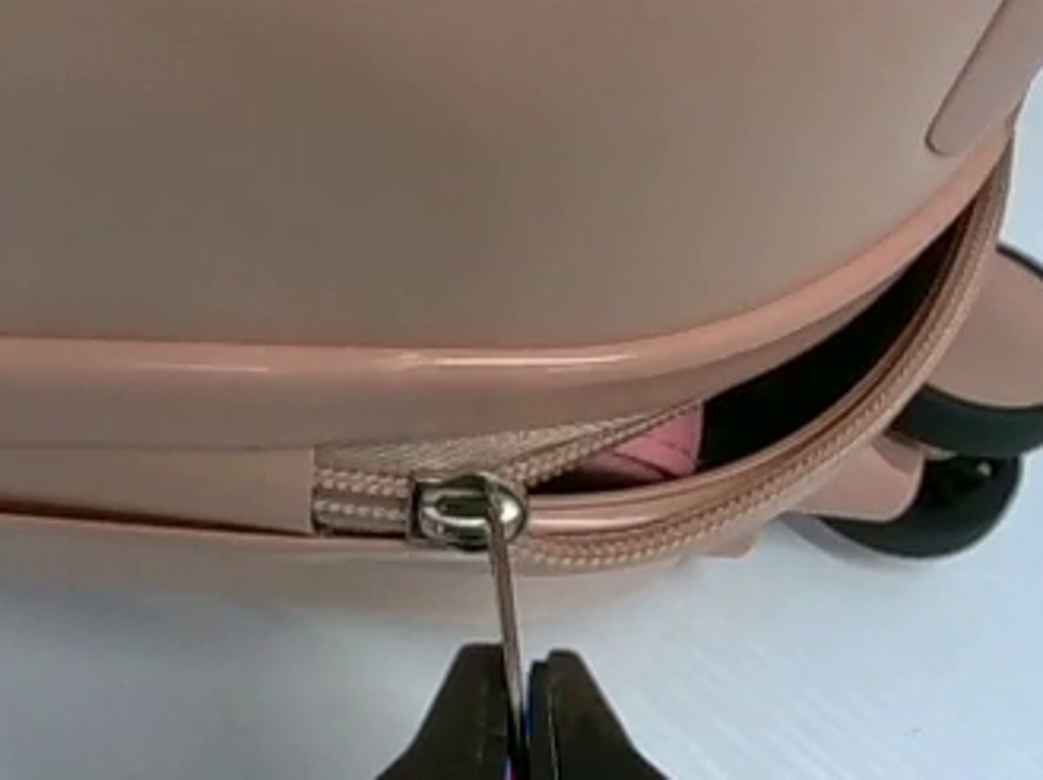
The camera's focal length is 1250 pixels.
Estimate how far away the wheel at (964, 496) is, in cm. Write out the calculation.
Actual span ≈ 3.6 cm
Edges: (870, 549), (1020, 465)
Span in the image = √((1020 − 870)² + (549 − 465)²) = 172 px
Distance from the camera = focal length × actual span / span in the image = 1250 × 3.6 / 172 = 26.2 cm
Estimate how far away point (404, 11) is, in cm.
9.6
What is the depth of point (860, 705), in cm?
27.1
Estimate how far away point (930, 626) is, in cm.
27.9
